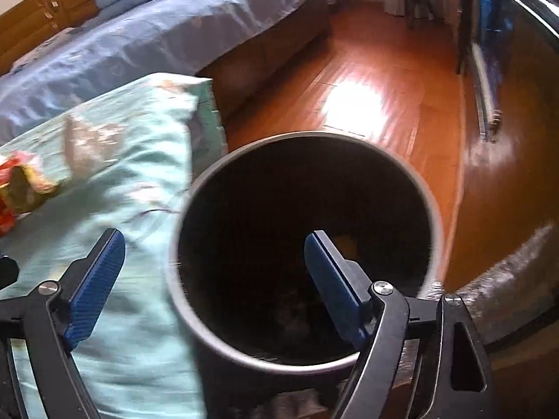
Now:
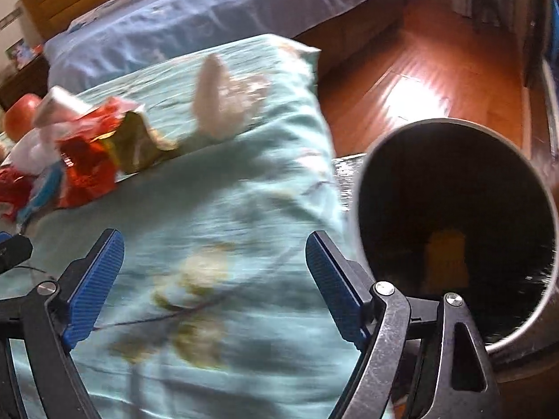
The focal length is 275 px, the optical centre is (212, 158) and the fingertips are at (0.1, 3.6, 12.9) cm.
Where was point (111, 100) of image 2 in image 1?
[15, 153]
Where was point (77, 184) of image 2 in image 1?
out of view
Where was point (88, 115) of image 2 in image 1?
out of view
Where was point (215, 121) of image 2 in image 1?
[74, 168]
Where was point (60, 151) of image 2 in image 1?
out of view
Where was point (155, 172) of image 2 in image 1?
[38, 211]
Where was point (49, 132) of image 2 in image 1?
out of view
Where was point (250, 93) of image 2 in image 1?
[103, 140]
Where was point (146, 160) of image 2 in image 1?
[36, 201]
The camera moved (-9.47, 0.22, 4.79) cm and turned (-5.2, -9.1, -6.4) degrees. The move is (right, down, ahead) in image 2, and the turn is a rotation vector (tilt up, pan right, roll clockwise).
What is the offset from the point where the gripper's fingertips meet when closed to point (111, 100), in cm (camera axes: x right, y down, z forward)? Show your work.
Same point in image 1: (15, 153)
Lens distortion: too large to triangulate
Depth ≈ 27.6 cm
Right of the camera ≈ -10.8 cm
Down from the camera ≈ -6.2 cm
Offset = (right, down, depth) - fingertips = (-10.8, -6.2, 27.6) - (0.1, 3.6, 12.9) = (-10.9, -9.8, 14.7) cm
Is that point where the fingertips would close? no
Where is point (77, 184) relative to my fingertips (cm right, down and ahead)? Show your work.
Same point in image 1: out of view, so can't triangulate
Depth ≈ 22.0 cm
Right of the camera ≈ -11.8 cm
Down from the camera ≈ 2.2 cm
Offset = (right, down, depth) - fingertips = (-11.8, 2.2, 22.0) - (0.1, 3.6, 12.9) = (-11.9, -1.4, 9.1) cm
Is that point where the fingertips would close? no
